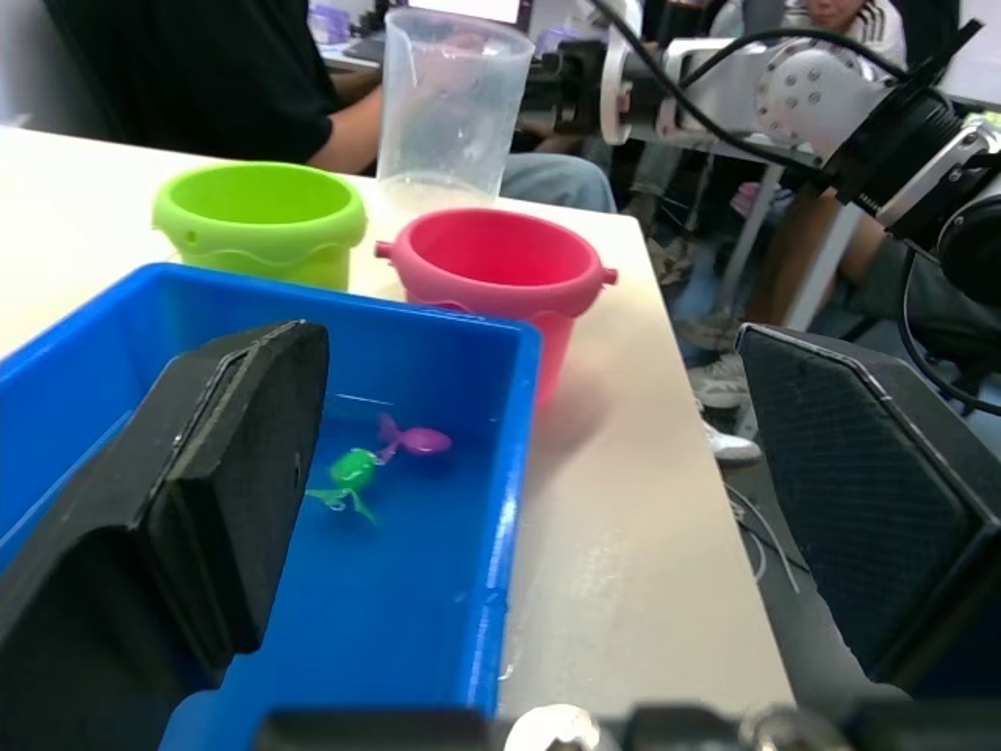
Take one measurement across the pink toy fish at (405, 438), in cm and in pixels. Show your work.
Actual size ≈ 3.5 cm
Edge pixels: (379, 438), (449, 438)
Apparent size = 449 − 379 = 70 px
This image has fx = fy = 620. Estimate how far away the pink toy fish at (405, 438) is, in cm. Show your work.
Depth = focal length × actual size / apparent size = 620 × 3.5 / 70 = 31.0 cm
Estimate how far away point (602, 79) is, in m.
0.38
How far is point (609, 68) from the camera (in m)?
0.37
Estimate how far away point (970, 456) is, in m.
0.06
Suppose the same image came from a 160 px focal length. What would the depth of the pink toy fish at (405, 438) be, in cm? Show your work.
Depth = focal length × actual size / apparent size = 160 × 3.5 / 70 = 8.0 cm
